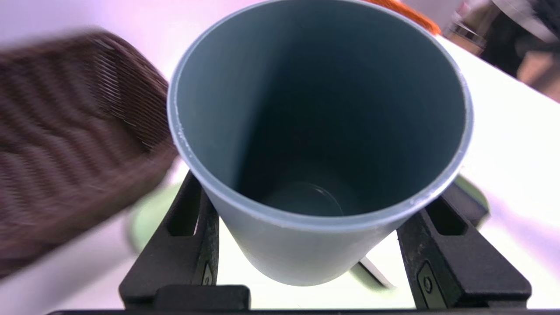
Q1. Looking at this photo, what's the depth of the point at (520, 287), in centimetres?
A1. 6.8

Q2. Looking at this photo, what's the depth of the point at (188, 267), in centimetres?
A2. 7.4

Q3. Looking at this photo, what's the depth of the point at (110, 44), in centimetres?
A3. 30.7

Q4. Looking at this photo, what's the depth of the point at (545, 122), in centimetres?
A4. 51.8

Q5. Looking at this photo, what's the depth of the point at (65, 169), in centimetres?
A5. 31.1

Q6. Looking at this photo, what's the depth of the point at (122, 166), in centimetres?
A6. 32.3

